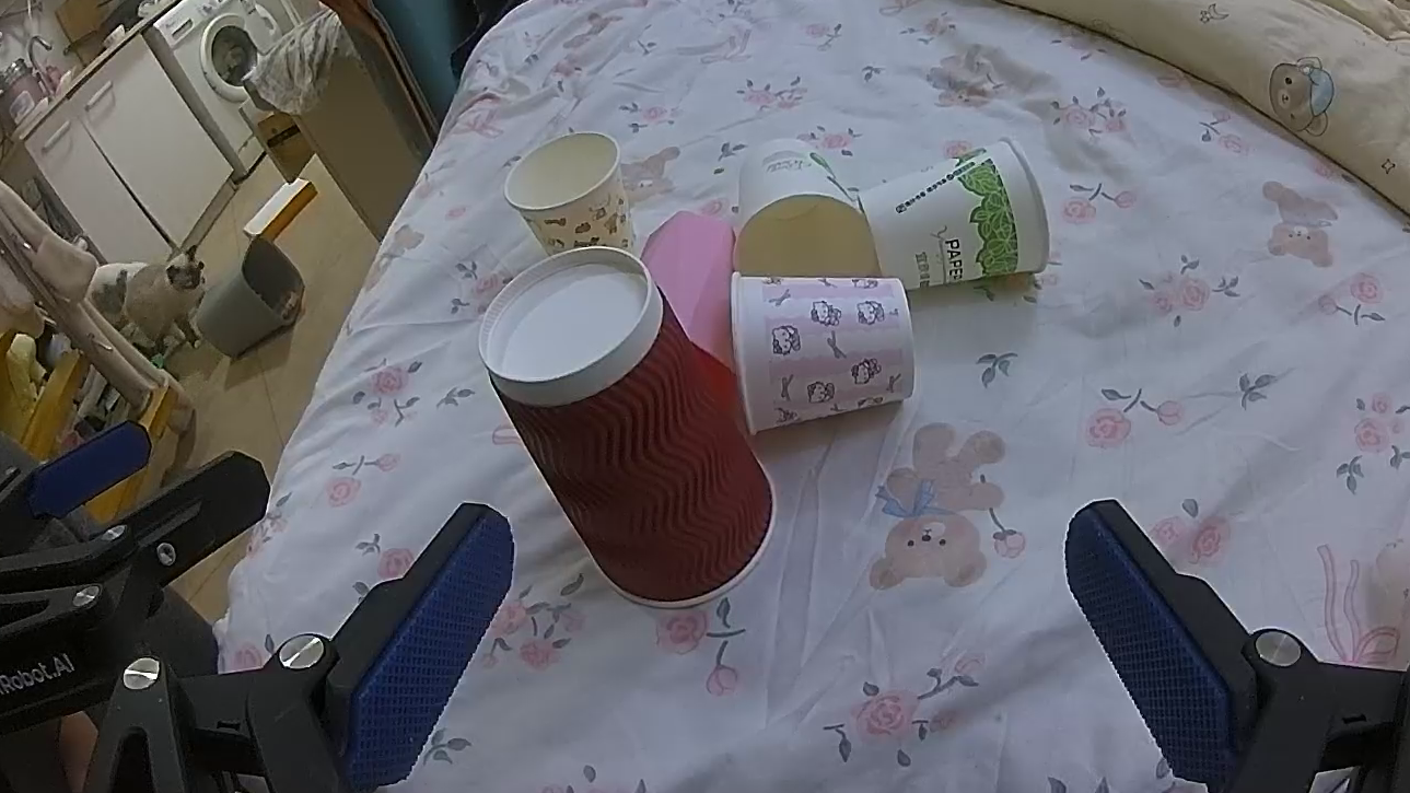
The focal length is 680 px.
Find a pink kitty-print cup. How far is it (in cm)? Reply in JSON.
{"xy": [823, 350], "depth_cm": 26.9}
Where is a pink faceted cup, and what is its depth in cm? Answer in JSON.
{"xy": [697, 273], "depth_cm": 31.3}
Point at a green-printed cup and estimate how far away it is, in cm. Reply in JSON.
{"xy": [959, 230], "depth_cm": 30.5}
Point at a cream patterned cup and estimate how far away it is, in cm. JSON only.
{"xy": [577, 194], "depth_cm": 35.3}
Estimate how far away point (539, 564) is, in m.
0.272
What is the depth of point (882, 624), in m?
0.229
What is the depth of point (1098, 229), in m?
0.346
